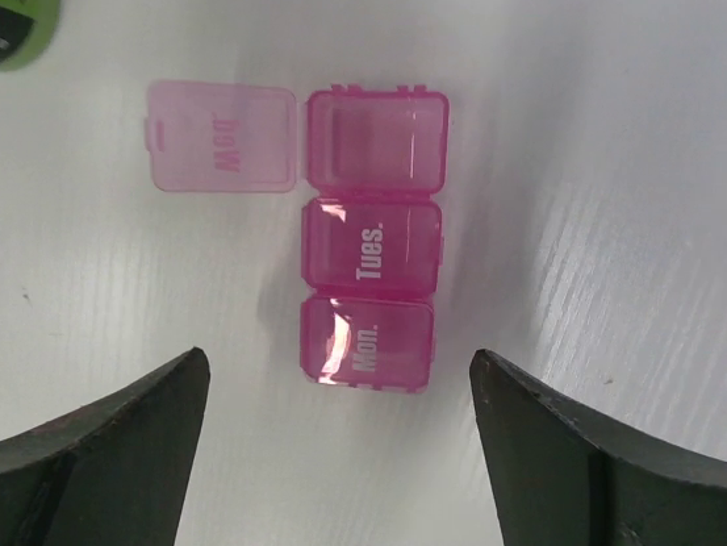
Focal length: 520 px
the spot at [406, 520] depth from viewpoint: 19 centimetres
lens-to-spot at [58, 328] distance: 19 centimetres
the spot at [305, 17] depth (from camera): 16 centimetres
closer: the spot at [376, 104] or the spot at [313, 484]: The spot at [376, 104]
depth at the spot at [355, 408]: 18 centimetres
